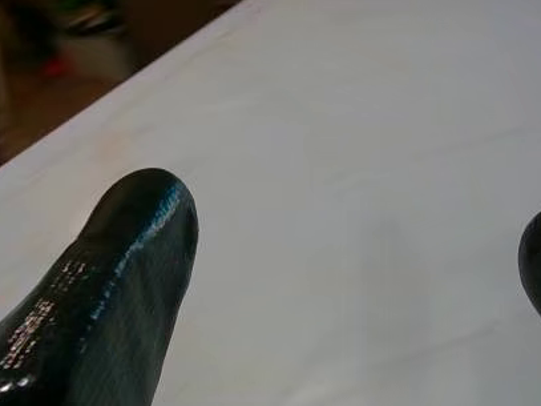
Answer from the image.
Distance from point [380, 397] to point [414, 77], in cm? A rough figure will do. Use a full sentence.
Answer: The distance separating point [414, 77] and point [380, 397] is roughly 26 cm.
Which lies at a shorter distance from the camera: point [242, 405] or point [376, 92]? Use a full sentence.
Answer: Weighing point [242, 405] against point [376, 92] for camera distance, the nearer is point [242, 405].
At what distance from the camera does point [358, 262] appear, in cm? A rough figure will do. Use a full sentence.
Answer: Looking through the camera, point [358, 262] is about 25 cm away.
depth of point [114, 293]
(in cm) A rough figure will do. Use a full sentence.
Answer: The depth of point [114, 293] is 7 cm.
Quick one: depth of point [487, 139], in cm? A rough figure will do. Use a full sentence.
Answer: From the look of it, point [487, 139] is 31 cm from the camera.
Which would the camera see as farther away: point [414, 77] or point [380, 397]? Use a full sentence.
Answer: Checking point [414, 77] against point [380, 397], the farther from the camera turns out to be point [414, 77].
